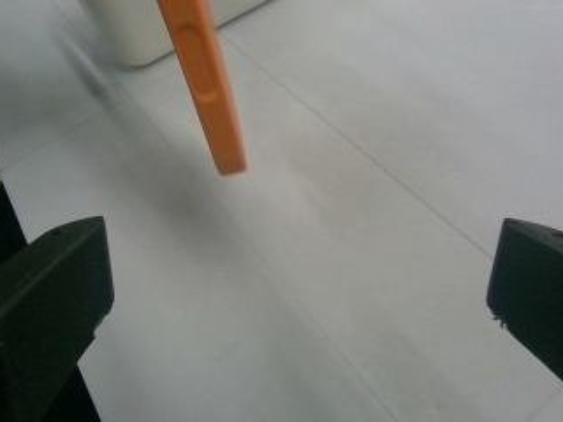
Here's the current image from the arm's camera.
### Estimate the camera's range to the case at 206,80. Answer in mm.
Around 128 mm.

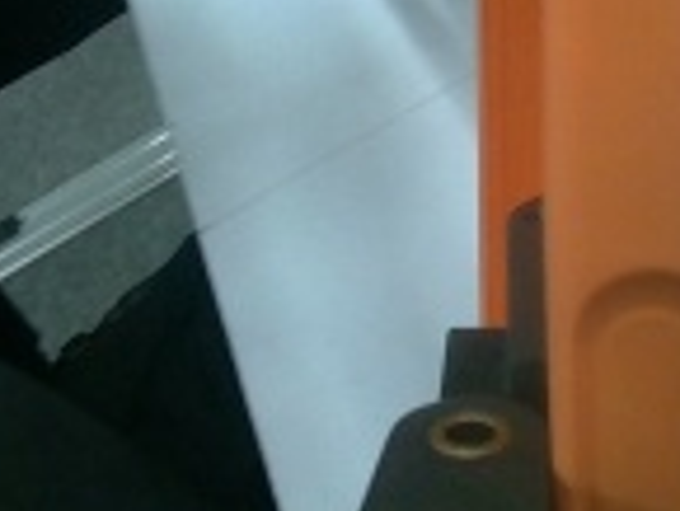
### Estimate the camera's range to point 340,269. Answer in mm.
Around 289 mm.

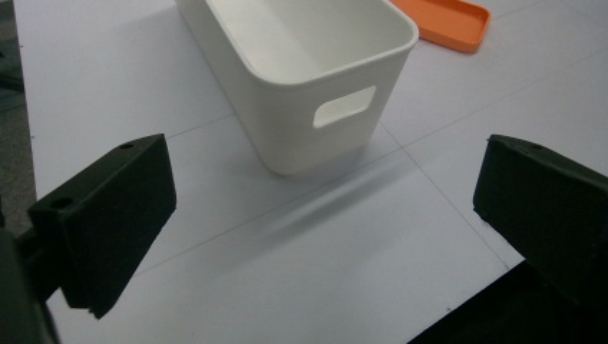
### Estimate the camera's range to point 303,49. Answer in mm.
Around 297 mm.

